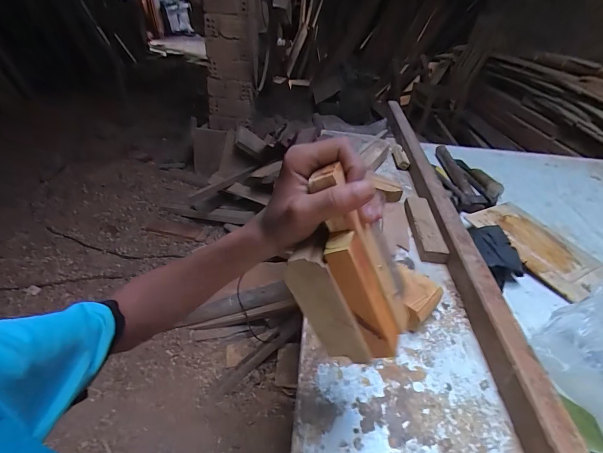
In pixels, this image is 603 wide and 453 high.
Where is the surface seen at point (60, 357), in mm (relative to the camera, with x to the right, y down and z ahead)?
(-189, 102, 267)

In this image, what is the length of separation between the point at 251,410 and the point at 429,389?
864 millimetres

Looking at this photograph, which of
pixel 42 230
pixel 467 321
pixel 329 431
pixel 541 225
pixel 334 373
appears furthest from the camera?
pixel 42 230

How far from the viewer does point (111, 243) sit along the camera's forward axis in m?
1.734

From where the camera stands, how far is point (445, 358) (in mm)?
429

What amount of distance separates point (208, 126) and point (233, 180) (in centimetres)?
68.6

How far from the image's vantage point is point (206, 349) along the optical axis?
1.245 metres

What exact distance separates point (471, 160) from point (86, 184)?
223.0 centimetres

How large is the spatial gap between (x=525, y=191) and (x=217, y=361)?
42.96 inches

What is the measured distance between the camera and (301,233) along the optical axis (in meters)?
0.251

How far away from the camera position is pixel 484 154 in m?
1.032

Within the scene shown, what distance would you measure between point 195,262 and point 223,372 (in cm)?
100.0

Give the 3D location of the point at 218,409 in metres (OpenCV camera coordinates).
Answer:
(-0.264, 0.579, 1.081)

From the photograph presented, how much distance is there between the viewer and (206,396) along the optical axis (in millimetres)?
1100

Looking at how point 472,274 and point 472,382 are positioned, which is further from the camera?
point 472,274

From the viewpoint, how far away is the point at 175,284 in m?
0.331

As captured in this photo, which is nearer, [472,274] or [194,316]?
[472,274]

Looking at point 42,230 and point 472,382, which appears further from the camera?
point 42,230

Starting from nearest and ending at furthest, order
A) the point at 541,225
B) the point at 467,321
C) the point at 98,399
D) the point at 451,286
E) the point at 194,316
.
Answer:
the point at 467,321 → the point at 451,286 → the point at 541,225 → the point at 98,399 → the point at 194,316

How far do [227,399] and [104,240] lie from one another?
1.109 m

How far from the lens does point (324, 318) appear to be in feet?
0.862

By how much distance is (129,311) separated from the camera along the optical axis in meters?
0.347

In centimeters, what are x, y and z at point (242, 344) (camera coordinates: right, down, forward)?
(-22.1, 43.9, 126.8)
